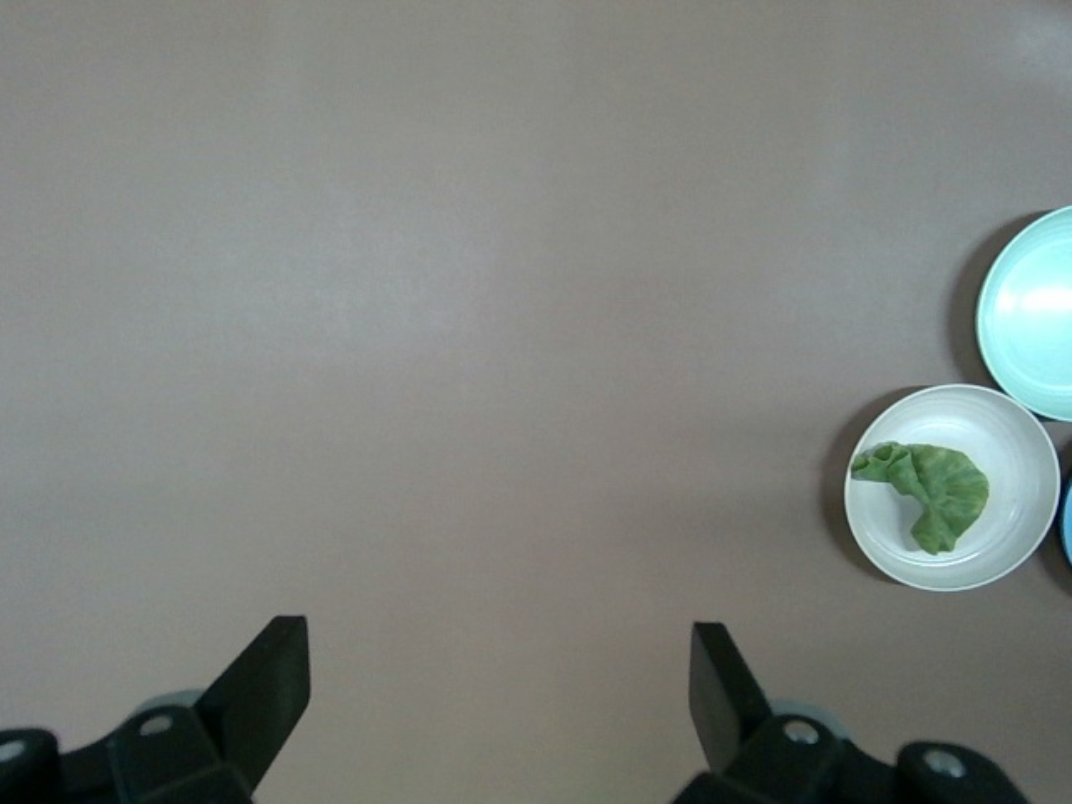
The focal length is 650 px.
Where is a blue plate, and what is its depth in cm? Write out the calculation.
Location: (1025, 297)
Edge pixels: (1024, 230), (1024, 404)
Span in the image = 404 - 230 = 174 px
True span ≈ 15.9 cm
Depth = focal length × true span / span in the image = 650 × 15.9 / 174 = 59.4 cm
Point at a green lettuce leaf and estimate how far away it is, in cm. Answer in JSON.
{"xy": [940, 476], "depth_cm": 61.4}
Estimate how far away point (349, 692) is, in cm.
67.4
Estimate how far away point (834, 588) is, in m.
0.645
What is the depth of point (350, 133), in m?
0.612
